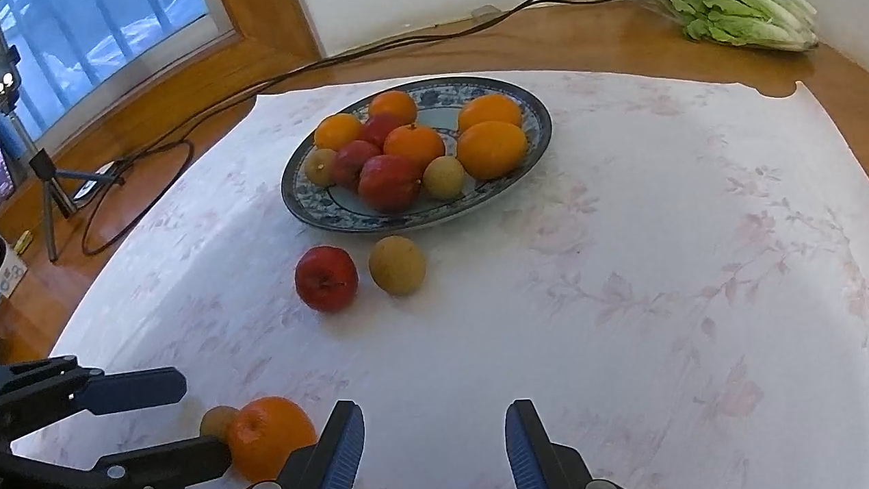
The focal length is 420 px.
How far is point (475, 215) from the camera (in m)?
0.224
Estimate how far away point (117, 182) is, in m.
0.467
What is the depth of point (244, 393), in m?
0.189
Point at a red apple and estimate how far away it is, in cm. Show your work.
Location: (327, 280)
Endpoints: (326, 246), (326, 312)
Size in the image = 312 - 246 = 66 px
Physical size ≈ 3.1 cm
Distance from the camera = focal length * physical size / size in the image = 420 * 3.1 / 66 = 19.7 cm
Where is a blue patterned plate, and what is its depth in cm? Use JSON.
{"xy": [334, 209], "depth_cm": 24.6}
